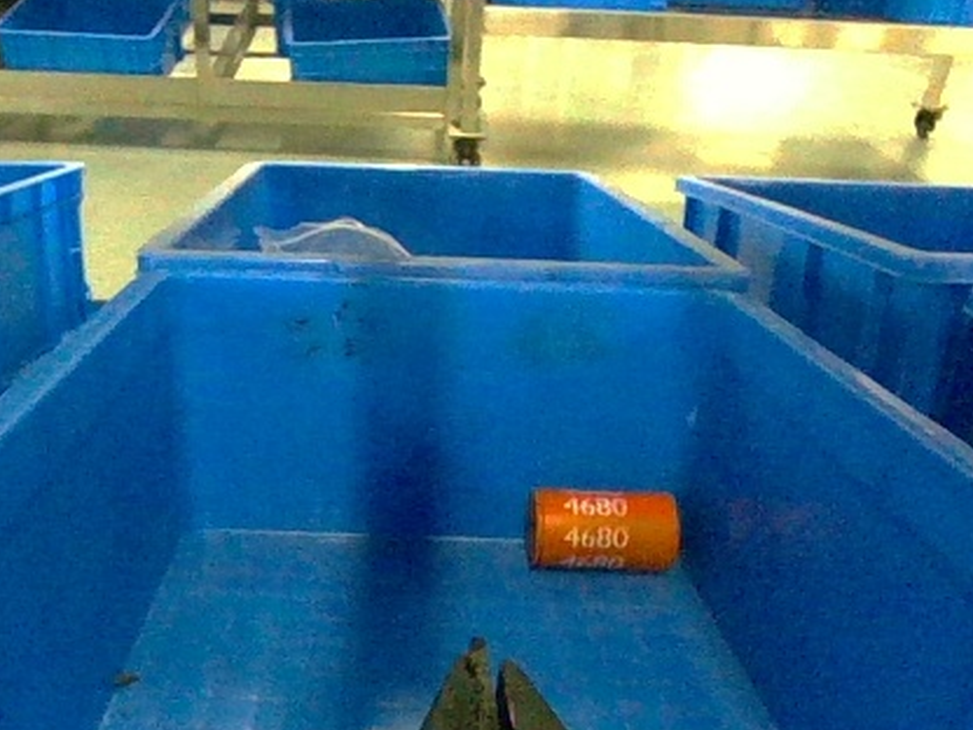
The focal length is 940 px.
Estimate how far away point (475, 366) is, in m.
0.529
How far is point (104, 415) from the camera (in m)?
0.400
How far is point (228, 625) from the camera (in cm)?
48.3
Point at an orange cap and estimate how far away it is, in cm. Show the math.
Location: (604, 529)
Endpoints: (532, 528), (681, 533)
Size in the image = sqrt((681 - 532)^2 + (533 - 528)^2) = 149 px
Actual size ≈ 8.3 cm
Distance from the camera = focal length * actual size / size in the image = 940 * 8.3 / 149 = 52.4 cm
